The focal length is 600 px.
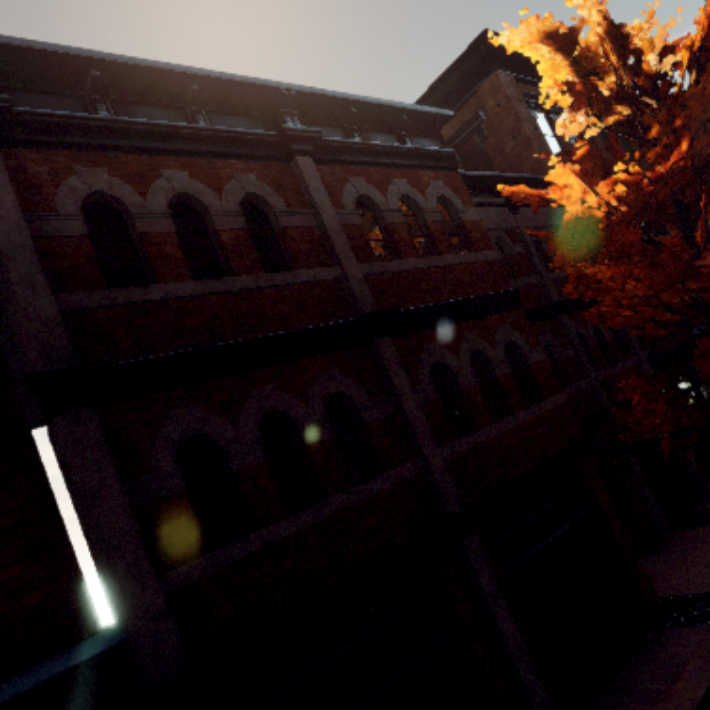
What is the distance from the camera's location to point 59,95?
6797 mm

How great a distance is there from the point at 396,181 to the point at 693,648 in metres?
8.53

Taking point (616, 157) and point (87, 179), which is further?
point (616, 157)

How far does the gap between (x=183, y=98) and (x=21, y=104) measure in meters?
2.03

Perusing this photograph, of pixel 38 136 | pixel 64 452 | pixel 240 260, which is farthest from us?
pixel 240 260

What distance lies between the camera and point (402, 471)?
24.6 ft

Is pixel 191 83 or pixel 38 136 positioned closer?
pixel 38 136

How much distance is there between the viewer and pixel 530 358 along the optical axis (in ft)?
33.9

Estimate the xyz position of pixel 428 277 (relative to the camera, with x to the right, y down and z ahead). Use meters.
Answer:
(1.16, -1.20, 9.53)

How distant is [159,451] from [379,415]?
9.58ft

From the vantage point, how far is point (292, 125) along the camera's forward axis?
8.58 m

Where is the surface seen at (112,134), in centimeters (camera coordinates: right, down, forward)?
(-271, -245, 696)

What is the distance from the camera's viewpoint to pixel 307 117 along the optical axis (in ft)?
30.5

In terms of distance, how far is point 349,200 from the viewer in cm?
908

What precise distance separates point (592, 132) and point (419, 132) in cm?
337

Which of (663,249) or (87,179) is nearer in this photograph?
(87,179)

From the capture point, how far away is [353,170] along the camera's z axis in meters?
9.44

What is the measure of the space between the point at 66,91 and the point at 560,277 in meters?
12.2

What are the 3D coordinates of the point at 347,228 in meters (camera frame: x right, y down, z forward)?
(-0.10, -1.81, 8.83)

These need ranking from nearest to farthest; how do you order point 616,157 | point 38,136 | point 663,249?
1. point 38,136
2. point 663,249
3. point 616,157

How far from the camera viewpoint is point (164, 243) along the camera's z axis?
270 inches

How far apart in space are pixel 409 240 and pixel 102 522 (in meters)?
6.30

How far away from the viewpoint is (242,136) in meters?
8.01
